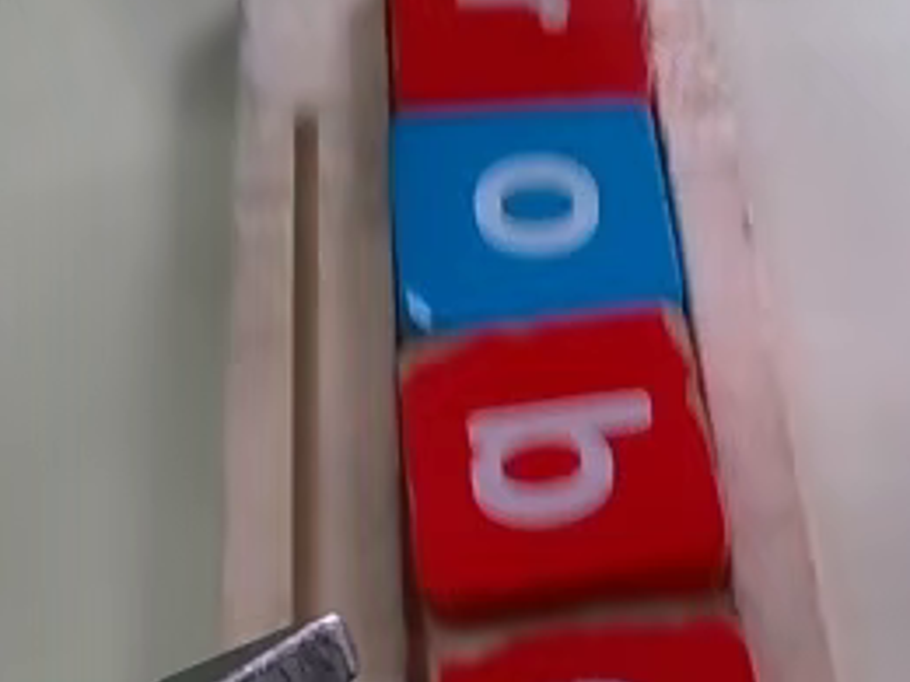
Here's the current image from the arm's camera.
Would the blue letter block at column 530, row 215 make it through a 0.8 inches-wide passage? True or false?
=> false
